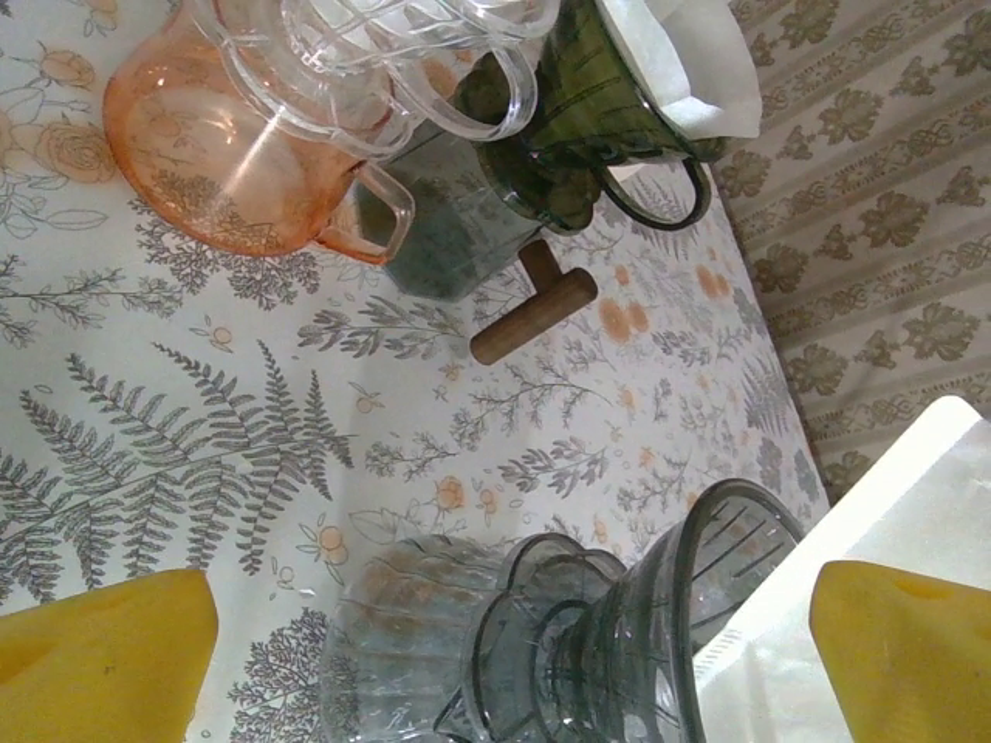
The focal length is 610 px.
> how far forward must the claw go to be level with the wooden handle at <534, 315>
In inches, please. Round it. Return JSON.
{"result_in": 9}
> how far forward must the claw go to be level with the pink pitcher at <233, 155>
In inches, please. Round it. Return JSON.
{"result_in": 9}
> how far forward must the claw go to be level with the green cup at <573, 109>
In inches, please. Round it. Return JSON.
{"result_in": 8}
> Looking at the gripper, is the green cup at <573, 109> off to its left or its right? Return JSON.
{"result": "right"}
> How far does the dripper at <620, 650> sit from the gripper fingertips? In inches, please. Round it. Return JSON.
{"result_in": 3}
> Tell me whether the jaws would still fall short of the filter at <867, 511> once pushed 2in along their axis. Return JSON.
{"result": false}
